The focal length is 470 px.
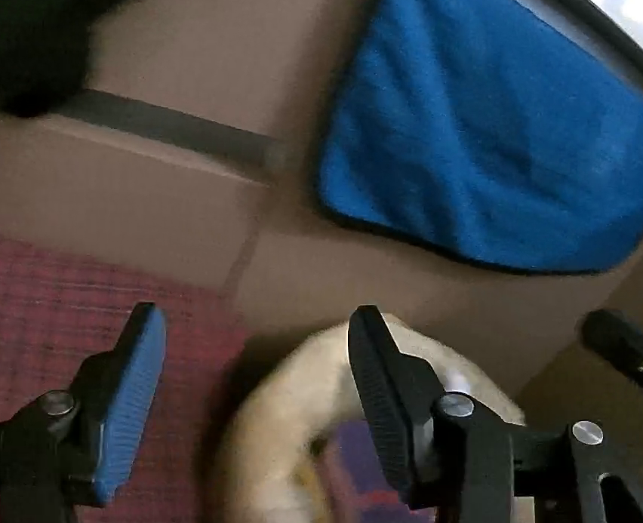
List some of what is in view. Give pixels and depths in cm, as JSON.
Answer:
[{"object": "red checked mat", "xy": [72, 309], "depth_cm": 24.5}]

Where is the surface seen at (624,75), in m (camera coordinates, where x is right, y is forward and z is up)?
(0.227, 0.265, 0.121)

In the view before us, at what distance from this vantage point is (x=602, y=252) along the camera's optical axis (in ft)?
1.189

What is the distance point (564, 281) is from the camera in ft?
1.293

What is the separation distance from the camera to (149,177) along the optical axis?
0.813 feet

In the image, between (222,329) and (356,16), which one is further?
(222,329)

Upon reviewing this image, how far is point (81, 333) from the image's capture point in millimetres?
238

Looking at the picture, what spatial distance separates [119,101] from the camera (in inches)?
8.50

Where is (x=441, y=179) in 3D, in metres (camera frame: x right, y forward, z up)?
(0.072, 0.265, 0.046)

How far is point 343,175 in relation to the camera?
25.4cm

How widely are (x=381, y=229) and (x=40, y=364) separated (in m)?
0.216

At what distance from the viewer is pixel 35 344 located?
218 mm

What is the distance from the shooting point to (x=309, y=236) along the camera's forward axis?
296 millimetres

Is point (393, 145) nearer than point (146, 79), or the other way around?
point (146, 79)

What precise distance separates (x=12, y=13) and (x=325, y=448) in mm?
274

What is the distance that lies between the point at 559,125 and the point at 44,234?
0.338m

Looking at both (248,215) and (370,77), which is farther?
(248,215)

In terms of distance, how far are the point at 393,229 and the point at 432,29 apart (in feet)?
0.412
